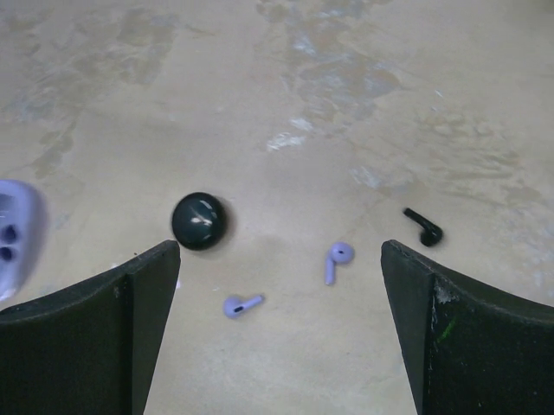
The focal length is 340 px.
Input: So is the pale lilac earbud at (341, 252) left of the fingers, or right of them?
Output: Right
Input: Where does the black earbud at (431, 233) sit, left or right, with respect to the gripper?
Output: Right
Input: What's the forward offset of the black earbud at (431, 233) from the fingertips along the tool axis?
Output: 0.054 metres
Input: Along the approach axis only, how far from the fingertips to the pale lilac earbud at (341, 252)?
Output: 0.053 metres
